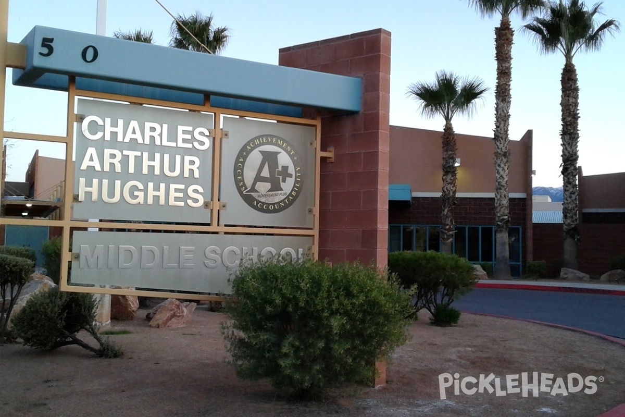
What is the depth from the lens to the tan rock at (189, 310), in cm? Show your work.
Opposite edges: (187, 302), (187, 321)
Actual size parallel to the image plane ≈ 34.7 cm
Apparent size = 321 - 302 = 19 px
Focal length ≈ 680 px
Distance from the camera = focal length · actual size / apparent size = 680 · 34.7 / 19 = 1241.9 cm
